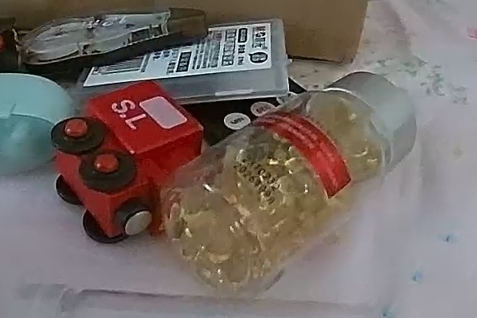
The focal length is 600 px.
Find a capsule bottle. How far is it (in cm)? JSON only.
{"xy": [281, 181], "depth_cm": 17.4}
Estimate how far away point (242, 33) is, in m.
0.252
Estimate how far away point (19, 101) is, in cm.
22.1
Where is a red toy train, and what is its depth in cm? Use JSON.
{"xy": [120, 165], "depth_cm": 19.1}
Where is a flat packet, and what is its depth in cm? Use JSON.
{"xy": [207, 61], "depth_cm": 23.6}
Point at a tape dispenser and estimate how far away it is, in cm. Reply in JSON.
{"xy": [103, 29], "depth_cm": 25.4}
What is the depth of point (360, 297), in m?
0.194
